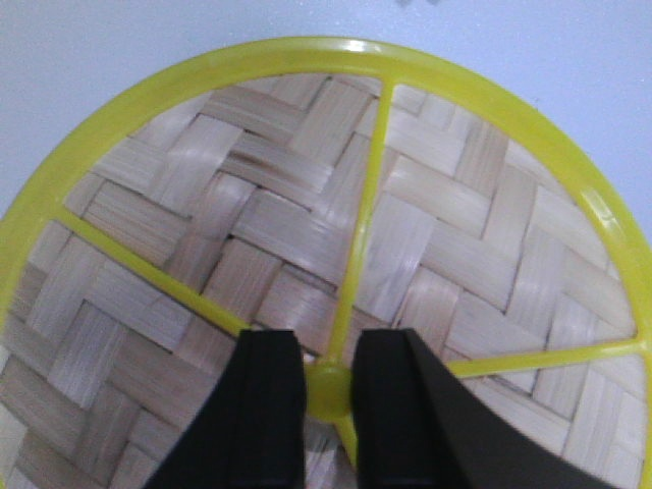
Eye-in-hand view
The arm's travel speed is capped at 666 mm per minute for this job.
Report the point-to-point distance between the point at x=514, y=199 and the point at x=289, y=99.
Answer:
8.0cm
Between the point at x=32, y=338 and the point at x=289, y=99, what's closest to the camera?
Answer:
the point at x=32, y=338
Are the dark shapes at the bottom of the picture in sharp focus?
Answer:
No, they look blurry compared with the surface behind them.
Estimate depth: the point at x=124, y=167.
Answer:
15.3cm
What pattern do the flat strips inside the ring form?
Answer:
A crisscross weave
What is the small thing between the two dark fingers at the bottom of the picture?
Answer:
It is a small yellow knob where the yellow bars meet.
is the single yellow knob at x=329, y=389 behind the point at x=153, y=66 depth-wise
(Y/N)
Answer:
N
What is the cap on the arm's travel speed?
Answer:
The arm's travel speed is capped at 666 mm per minute.
